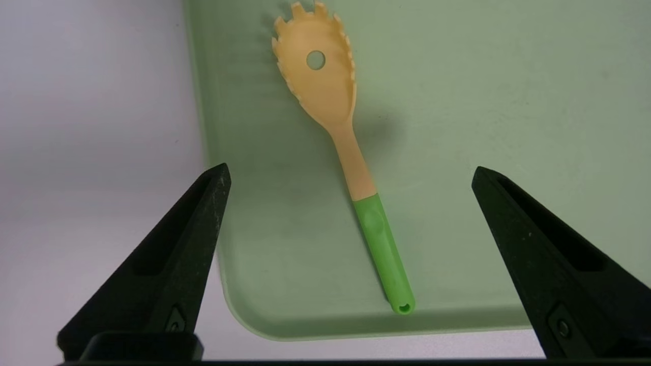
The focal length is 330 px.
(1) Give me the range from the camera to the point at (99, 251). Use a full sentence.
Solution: The point at (99, 251) lies at roughly 199mm from the camera.
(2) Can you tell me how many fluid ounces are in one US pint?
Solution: 16 US fluid ounces
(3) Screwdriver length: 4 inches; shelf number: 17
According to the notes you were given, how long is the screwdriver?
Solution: 4 inches
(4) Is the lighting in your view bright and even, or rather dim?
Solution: The lighting is rather dim, with soft shadows.
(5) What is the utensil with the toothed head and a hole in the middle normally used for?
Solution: Serving pasta
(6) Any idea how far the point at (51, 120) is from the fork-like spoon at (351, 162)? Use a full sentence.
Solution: The straight-line distance between the point at (51, 120) and the fork-like spoon at (351, 162) is 171mm.
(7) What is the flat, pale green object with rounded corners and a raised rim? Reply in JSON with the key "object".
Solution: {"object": "tray"}
